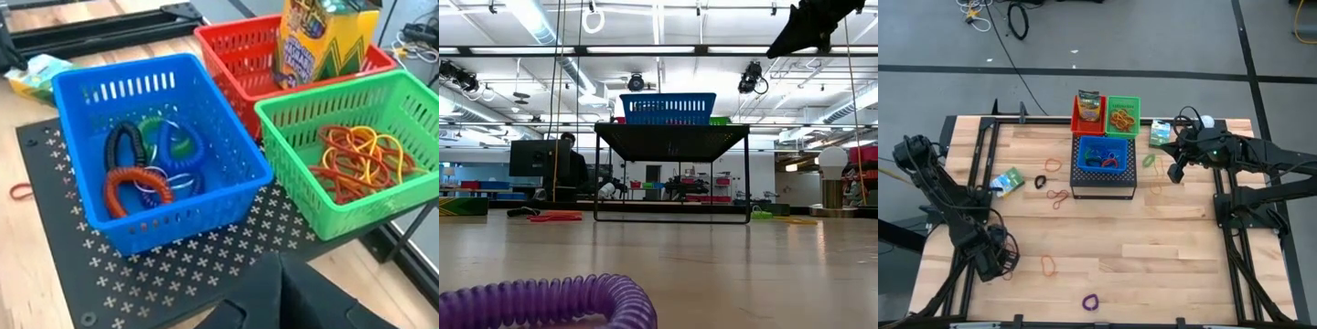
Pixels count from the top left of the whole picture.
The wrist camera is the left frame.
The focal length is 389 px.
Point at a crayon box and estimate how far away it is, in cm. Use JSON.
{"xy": [327, 27], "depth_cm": 30.4}
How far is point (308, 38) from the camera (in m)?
0.333
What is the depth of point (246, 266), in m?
0.267
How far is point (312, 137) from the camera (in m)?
0.336
